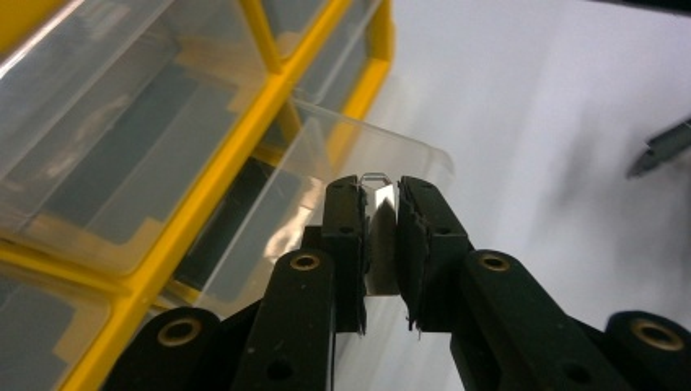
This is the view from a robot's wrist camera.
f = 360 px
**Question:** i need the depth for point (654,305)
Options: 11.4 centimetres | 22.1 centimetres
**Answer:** 22.1 centimetres

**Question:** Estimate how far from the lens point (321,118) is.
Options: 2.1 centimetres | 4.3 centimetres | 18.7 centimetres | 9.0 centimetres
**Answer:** 18.7 centimetres

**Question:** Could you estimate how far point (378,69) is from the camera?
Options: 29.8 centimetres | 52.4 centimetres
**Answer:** 29.8 centimetres

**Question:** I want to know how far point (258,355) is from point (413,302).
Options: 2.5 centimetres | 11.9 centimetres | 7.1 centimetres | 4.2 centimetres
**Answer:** 4.2 centimetres

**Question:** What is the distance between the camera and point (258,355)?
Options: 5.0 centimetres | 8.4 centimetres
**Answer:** 5.0 centimetres

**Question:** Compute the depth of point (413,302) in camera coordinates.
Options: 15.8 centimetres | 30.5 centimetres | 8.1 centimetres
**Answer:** 8.1 centimetres

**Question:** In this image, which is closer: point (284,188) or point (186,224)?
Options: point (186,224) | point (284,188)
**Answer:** point (186,224)

